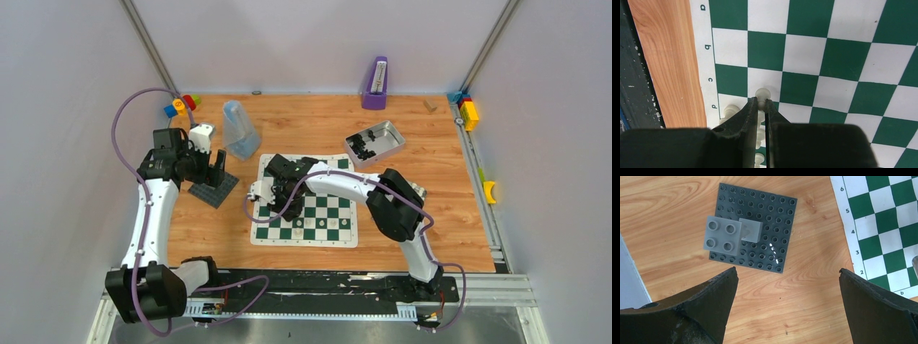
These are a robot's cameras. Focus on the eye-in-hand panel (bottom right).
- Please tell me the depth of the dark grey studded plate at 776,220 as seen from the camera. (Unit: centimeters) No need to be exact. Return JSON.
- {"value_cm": 29}
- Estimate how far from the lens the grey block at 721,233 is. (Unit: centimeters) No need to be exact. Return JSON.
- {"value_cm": 16}
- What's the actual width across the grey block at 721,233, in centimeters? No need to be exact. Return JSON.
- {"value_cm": 3}
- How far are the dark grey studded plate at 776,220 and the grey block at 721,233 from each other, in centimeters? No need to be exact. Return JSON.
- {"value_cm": 14}
